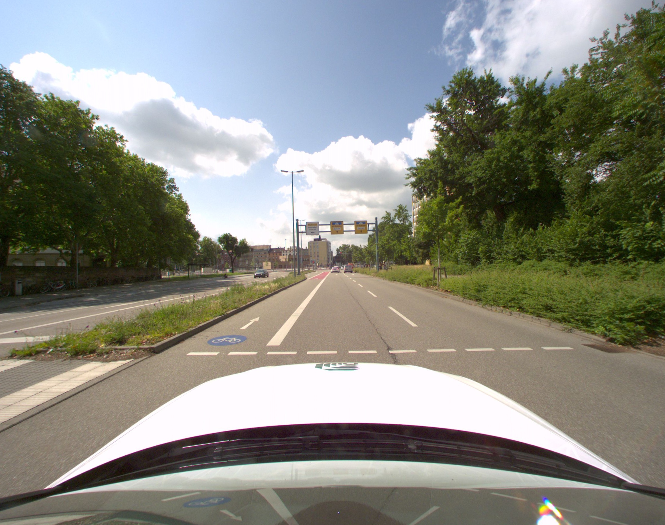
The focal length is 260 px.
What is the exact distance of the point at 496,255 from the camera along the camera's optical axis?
19.5 m

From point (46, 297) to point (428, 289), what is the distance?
26.2m

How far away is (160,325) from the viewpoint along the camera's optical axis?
596 cm

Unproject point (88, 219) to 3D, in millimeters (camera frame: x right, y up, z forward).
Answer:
(-19165, 3345, 20792)

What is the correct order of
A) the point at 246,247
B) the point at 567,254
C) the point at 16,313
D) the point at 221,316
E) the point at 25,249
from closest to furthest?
the point at 221,316 < the point at 16,313 < the point at 567,254 < the point at 25,249 < the point at 246,247

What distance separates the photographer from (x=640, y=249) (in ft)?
35.5

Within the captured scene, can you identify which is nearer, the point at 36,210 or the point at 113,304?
the point at 113,304

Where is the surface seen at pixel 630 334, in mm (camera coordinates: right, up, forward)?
(5230, -1259, 4624)

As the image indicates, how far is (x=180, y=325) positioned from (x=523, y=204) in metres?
32.1

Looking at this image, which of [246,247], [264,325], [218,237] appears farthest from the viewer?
[246,247]

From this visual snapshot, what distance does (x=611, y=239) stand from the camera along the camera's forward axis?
12005 millimetres

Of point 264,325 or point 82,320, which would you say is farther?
point 82,320

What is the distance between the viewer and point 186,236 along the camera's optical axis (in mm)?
42127

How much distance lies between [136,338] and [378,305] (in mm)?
7075

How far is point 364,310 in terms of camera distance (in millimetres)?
8630

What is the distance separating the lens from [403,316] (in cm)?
750

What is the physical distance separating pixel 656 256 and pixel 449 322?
35.7ft

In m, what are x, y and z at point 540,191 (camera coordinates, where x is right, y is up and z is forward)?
(18.64, 6.26, 23.63)

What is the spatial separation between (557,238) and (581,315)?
11938mm

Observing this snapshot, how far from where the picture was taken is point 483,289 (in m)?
9.05

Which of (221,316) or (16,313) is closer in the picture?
(221,316)

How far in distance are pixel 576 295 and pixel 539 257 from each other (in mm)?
12658

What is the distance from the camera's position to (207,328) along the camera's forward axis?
6.42 metres
